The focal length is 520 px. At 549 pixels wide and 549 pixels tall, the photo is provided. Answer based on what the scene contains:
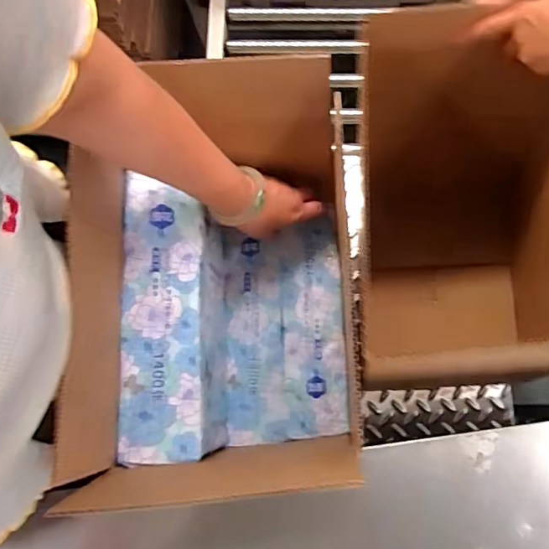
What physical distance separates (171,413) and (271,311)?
21.9cm

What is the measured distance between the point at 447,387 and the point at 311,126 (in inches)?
20.02

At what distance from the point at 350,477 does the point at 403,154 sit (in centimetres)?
49.5

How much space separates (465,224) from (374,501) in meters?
0.47

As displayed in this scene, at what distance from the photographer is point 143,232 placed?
0.63 m

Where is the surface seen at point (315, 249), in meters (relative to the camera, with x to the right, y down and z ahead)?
(0.064, -0.037, 0.769)

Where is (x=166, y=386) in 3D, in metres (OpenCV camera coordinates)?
(-0.115, 0.123, 0.591)

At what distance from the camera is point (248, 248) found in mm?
772

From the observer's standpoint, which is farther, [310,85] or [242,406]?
[242,406]

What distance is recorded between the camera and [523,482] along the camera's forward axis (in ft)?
1.74

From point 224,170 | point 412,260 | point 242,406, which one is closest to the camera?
point 224,170

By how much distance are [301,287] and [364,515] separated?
0.32m

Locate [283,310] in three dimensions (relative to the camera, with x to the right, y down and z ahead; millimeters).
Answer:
(16, 51, 747)

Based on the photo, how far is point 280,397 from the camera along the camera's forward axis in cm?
72.8

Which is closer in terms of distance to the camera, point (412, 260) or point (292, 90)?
point (292, 90)

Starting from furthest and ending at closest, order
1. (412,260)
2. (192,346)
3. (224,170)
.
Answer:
(412,260)
(192,346)
(224,170)

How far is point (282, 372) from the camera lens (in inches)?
28.97

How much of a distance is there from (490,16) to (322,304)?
41.7 cm

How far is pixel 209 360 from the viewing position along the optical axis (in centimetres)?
64.2

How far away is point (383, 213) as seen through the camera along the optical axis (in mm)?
842

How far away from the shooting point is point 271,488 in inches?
16.95

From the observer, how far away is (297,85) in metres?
0.55

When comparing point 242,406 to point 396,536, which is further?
point 242,406
